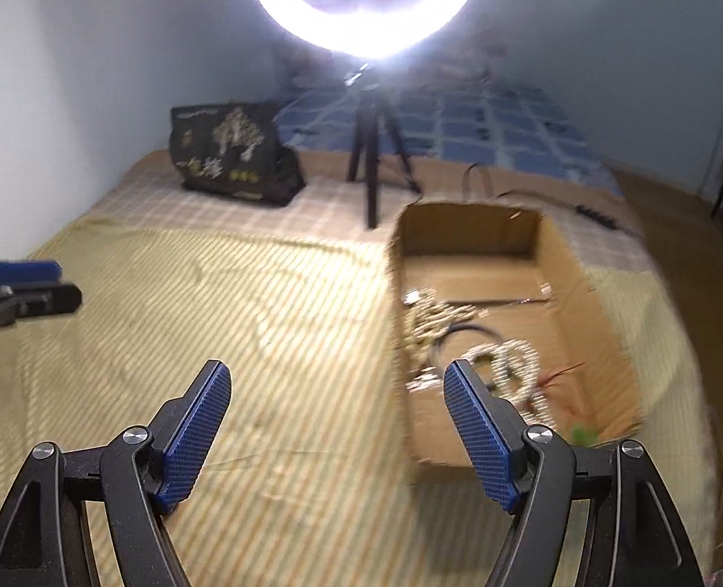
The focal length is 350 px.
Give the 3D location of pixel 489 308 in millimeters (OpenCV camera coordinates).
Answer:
(124, 15, 323)

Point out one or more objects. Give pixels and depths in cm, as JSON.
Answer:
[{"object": "box", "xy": [565, 258], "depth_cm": 29.8}]

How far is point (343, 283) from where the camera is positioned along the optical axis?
35.9 cm

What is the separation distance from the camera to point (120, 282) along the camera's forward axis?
36.9 centimetres

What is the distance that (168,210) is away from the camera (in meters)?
0.482

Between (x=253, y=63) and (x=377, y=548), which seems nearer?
(x=377, y=548)

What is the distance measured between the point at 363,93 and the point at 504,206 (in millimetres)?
213

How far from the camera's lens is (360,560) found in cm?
18.0

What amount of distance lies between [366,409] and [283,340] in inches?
4.06

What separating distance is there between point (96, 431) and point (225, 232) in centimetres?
29.1

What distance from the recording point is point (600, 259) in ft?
1.231

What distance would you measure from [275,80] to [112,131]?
2.343 feet

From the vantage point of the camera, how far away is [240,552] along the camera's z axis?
181 millimetres

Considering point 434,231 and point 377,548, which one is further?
point 434,231

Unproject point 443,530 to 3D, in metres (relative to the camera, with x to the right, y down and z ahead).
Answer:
(0.058, 0.161, 0.193)

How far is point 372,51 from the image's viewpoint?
0.330 metres

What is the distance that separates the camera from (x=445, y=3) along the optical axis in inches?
10.55

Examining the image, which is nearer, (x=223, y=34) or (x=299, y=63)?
(x=223, y=34)
